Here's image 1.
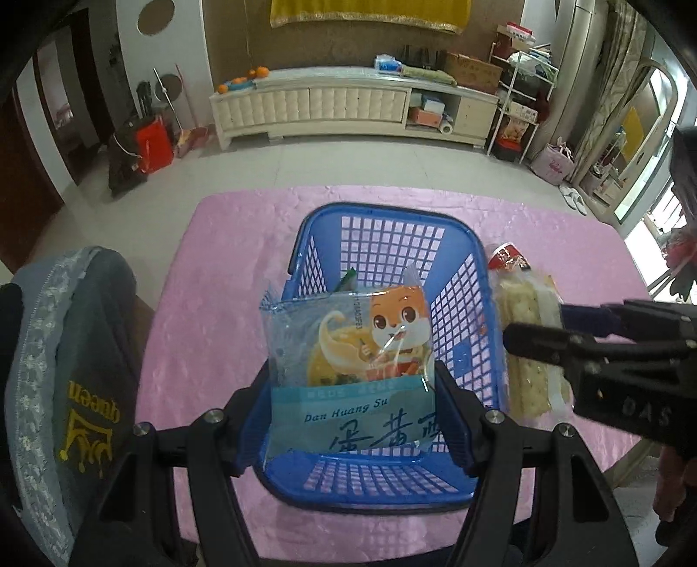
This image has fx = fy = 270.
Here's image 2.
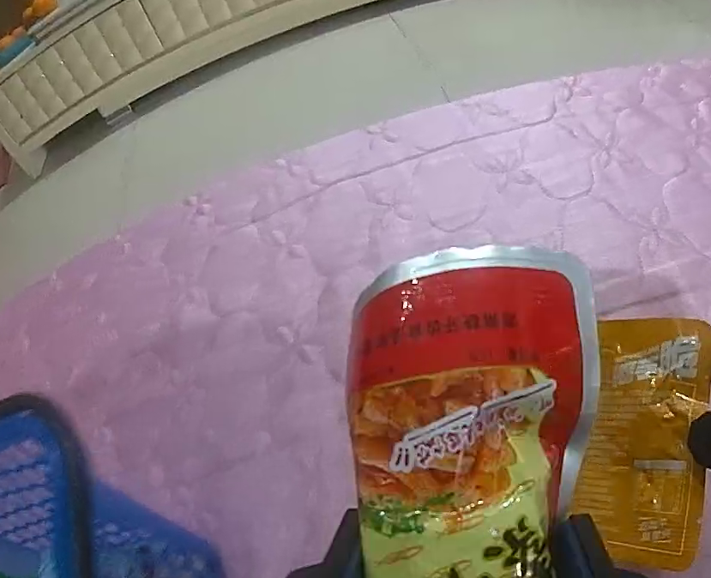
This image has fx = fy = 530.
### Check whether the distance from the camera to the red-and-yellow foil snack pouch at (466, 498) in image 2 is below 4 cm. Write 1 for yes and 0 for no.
0

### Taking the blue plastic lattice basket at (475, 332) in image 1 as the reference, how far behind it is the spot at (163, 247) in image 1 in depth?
Roughly 71.7 cm.

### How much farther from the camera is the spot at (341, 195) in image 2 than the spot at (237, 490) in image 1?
12.6 cm.

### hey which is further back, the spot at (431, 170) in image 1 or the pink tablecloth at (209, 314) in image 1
The spot at (431, 170) in image 1.

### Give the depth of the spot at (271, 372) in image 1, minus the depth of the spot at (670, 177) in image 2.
-18.2 cm.

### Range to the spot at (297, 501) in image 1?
Roughly 12.5 cm.

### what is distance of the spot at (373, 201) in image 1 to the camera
Roughly 45.8 cm.

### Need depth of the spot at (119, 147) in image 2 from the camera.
Roughly 131.3 cm.

